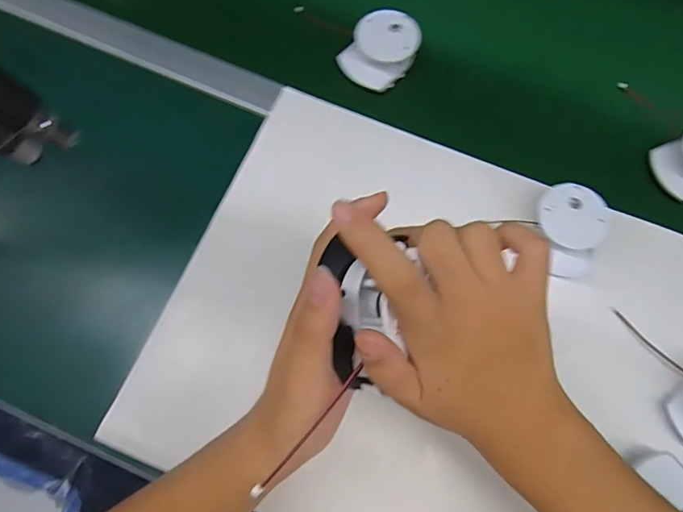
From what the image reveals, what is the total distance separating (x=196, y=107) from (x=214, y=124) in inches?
1.57

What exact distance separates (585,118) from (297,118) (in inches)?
31.39

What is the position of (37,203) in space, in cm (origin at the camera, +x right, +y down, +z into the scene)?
(-39.1, -6.7, 61.9)

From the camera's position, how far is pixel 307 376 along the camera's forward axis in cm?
22.5

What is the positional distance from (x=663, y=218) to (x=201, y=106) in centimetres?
112.5

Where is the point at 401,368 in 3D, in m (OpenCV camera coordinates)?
(0.030, 0.056, 0.228)

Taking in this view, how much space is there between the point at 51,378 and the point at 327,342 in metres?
0.632

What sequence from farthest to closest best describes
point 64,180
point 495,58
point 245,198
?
1. point 495,58
2. point 64,180
3. point 245,198

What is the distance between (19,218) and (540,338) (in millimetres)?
636

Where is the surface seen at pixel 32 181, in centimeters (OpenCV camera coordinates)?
(-38.6, -9.3, 60.3)

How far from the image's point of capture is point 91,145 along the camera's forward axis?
2.122ft

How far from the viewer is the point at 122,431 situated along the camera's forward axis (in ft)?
1.339

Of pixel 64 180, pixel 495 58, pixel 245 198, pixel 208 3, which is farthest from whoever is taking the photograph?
pixel 495 58

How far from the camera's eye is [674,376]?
0.388m

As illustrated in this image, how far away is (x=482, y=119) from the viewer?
1.001m

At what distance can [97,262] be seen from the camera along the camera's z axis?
71.2 centimetres

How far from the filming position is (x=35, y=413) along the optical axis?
0.670 m

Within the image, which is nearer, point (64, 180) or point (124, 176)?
point (64, 180)

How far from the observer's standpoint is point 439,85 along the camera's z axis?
3.222 feet

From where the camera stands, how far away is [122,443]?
16.03 inches

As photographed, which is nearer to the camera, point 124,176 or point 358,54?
point 358,54

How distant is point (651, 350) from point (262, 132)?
1.392 feet

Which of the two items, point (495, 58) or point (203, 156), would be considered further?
point (495, 58)
